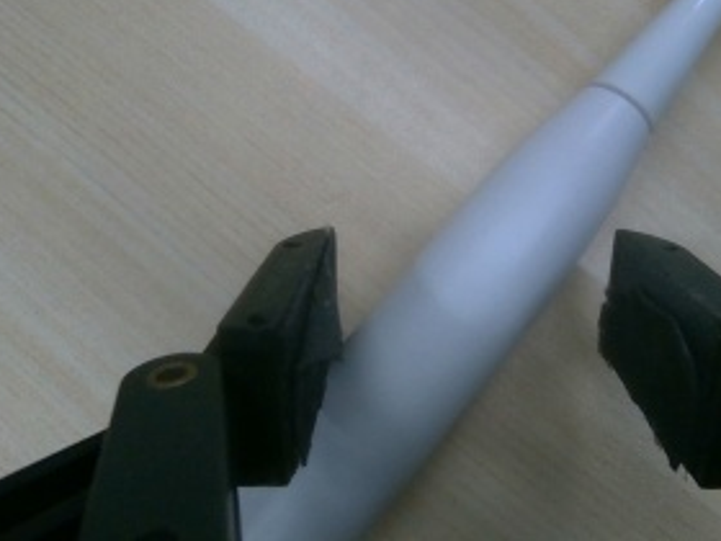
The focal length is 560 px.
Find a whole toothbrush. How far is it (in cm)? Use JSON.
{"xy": [428, 349], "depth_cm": 10.8}
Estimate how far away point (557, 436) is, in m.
0.118
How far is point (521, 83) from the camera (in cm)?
12.9
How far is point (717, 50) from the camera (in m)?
0.130
